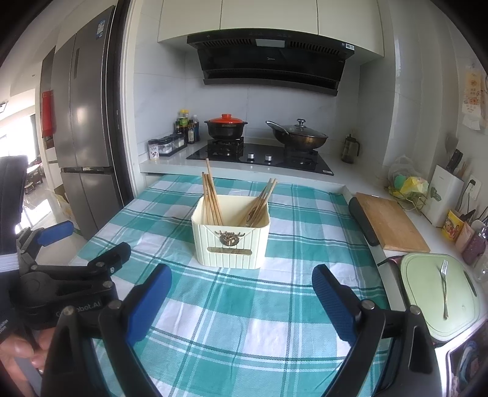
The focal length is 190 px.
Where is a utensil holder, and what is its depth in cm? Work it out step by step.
Position in the image: (232, 245)
Edge pixels: (192, 229), (268, 234)
Size in the image = sqrt((268 - 192)^2 + (234 - 229)^2) = 76 px
Real size ≈ 15.3 cm
Depth = focal length * real size / size in the image = 190 * 15.3 / 76 = 38.2 cm
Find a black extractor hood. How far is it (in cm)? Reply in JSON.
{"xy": [268, 57], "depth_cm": 80.8}
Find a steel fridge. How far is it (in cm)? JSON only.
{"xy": [88, 142], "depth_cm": 79.6}
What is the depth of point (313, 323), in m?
0.30
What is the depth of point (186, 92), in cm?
114.2
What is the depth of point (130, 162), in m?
0.81
